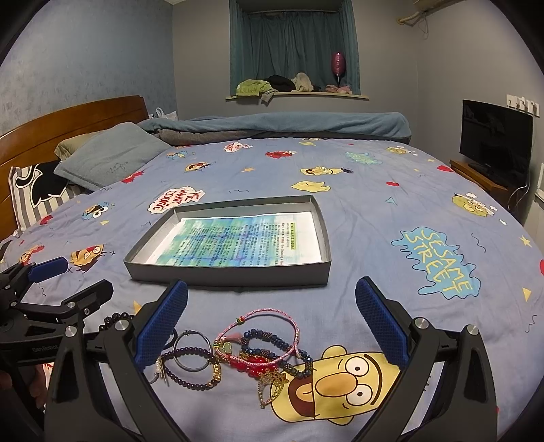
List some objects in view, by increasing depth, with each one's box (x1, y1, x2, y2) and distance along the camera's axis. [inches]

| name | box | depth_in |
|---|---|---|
| dark beaded bracelet | [160, 347, 221, 391] | 6.9 |
| dark beaded bracelet | [240, 328, 313, 379] | 7.5 |
| pink braided bracelet | [214, 308, 302, 368] | 7.5 |
| dark beaded bracelet | [99, 312, 134, 331] | 7.8 |
| printed paper sheet | [147, 212, 321, 267] | 13.1 |
| blue pillow | [54, 122, 171, 191] | 33.3 |
| blue blanket | [139, 112, 411, 139] | 38.9 |
| pink balloon | [332, 52, 346, 76] | 77.9 |

